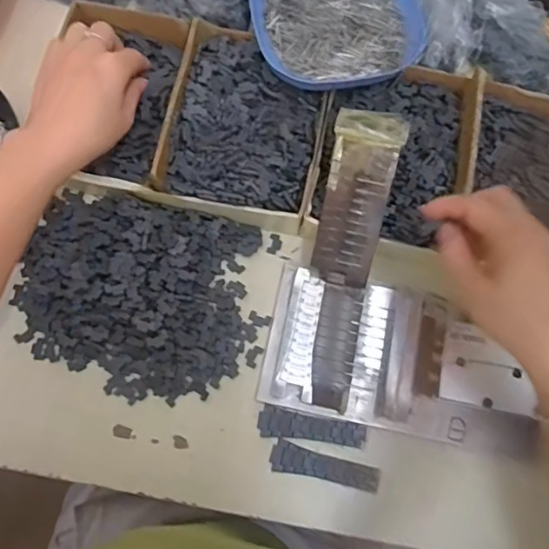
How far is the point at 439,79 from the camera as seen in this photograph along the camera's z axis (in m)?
0.494

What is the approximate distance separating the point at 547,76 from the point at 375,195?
0.725ft

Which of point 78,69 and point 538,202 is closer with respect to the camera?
point 78,69

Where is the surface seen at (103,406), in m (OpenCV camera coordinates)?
(-0.136, 0.105, 0.440)

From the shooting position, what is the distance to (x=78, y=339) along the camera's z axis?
44.3 cm

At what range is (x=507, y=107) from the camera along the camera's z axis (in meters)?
0.497

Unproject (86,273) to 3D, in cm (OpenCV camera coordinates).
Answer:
(-14.8, -0.1, 43.5)

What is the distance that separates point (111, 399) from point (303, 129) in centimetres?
27.5

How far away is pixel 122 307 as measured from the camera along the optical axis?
433 millimetres

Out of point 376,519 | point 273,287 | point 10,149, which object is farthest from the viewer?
point 273,287

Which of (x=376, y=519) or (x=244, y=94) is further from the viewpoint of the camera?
(x=244, y=94)

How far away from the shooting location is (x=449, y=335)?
0.436 meters

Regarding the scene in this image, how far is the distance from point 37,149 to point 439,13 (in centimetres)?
34.8

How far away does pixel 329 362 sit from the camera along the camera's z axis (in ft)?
1.433

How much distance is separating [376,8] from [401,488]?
0.403 meters

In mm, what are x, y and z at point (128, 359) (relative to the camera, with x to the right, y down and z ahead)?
(-119, 69, 449)

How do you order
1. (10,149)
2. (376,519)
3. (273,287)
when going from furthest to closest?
(273,287), (376,519), (10,149)

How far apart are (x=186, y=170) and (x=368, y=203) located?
151mm

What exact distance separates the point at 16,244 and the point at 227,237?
0.551 ft

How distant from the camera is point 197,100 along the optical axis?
46.5 cm

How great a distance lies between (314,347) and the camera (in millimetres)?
445

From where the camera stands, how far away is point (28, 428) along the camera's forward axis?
0.431 meters

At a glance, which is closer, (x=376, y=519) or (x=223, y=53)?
(x=376, y=519)
